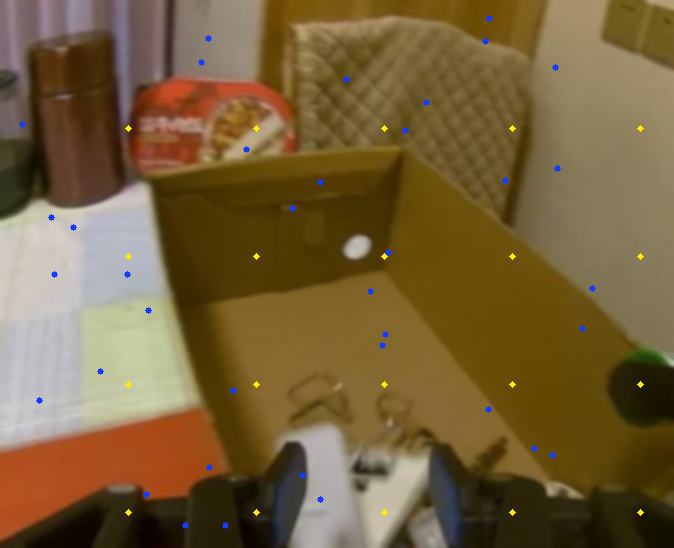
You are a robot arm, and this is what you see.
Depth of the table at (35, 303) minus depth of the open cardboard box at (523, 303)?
95 mm
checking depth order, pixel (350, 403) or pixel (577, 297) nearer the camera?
pixel (577, 297)
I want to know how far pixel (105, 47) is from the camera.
503 mm
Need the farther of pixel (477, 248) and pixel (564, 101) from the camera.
pixel (564, 101)
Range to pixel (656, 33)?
624 mm
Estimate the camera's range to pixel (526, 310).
325 mm
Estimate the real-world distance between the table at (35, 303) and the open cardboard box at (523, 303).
411 mm
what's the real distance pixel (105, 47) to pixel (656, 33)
751 mm
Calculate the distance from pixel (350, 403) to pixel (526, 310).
140 mm
